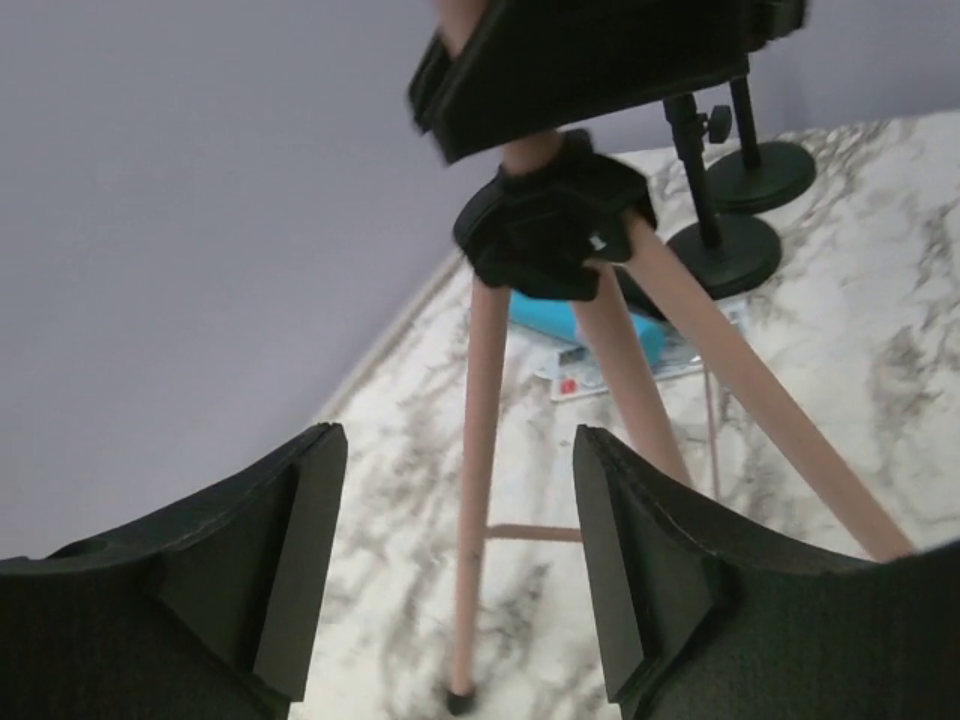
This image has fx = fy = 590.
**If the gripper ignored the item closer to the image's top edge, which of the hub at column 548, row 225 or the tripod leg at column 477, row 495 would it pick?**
the tripod leg

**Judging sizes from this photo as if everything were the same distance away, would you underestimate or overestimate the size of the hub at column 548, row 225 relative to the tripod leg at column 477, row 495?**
overestimate

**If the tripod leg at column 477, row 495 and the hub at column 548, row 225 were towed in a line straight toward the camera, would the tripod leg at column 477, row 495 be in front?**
no

